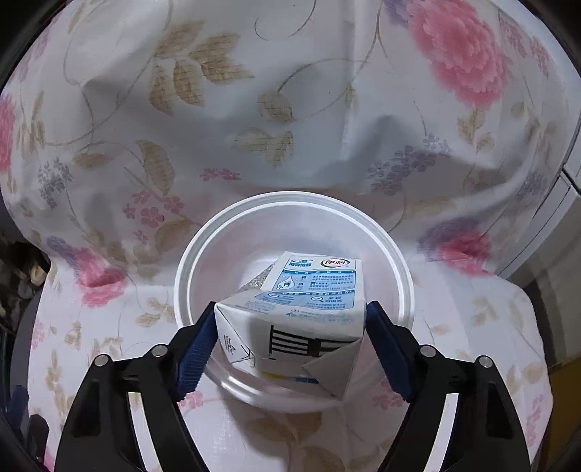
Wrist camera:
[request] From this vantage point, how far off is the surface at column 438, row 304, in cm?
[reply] About 20 cm.
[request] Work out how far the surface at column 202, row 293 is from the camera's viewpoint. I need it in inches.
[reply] I'd estimate 5 in.
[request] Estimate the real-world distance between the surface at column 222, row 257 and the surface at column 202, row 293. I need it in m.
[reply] Around 0.03 m.
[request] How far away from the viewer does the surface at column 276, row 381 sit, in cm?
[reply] 9 cm or so.
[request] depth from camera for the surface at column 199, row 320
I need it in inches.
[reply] I'd estimate 4 in.
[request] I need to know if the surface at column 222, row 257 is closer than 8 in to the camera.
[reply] Yep.
